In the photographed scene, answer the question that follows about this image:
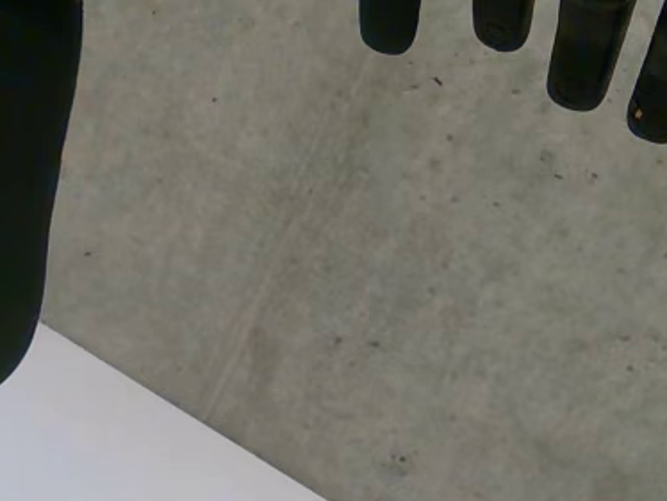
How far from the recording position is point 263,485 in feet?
2.229

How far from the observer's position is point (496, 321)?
26.09 inches

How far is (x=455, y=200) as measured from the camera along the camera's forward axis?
67.8 centimetres

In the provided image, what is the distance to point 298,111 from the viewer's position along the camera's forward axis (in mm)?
732

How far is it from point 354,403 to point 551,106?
346 mm

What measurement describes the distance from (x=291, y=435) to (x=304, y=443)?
1.5 centimetres

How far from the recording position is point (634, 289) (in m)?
0.624

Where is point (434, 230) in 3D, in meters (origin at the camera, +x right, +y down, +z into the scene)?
(0.098, -0.018, 0.684)

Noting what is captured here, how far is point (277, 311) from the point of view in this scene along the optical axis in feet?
2.415

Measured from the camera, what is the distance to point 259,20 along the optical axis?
0.748 metres

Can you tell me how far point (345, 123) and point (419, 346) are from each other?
0.235 m

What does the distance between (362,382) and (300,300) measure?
0.106 metres

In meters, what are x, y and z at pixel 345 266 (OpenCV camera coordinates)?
(0.012, 0.017, 0.713)

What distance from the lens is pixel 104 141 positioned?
808mm

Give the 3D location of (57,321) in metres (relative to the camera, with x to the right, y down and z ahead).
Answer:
(-0.320, 0.084, 0.825)

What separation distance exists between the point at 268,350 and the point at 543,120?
35.7 centimetres

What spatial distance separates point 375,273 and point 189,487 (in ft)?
0.876

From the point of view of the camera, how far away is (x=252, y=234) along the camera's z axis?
747 millimetres
